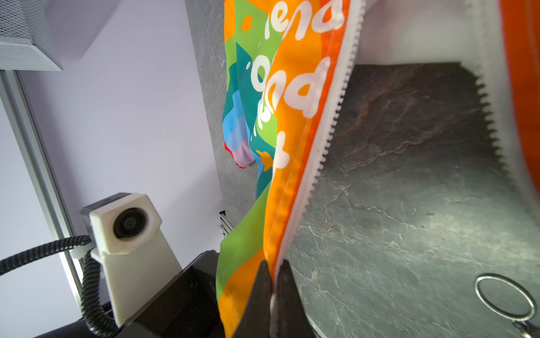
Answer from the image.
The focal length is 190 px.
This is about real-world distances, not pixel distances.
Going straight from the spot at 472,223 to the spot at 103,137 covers 68.6 centimeters.
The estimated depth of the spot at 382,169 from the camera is 14.1 centimeters.
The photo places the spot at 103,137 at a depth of 49.7 centimeters.
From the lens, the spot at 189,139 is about 60.2 centimeters away.
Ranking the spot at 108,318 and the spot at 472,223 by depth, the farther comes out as the spot at 108,318.
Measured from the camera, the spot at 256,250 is 11.0 centimeters away.
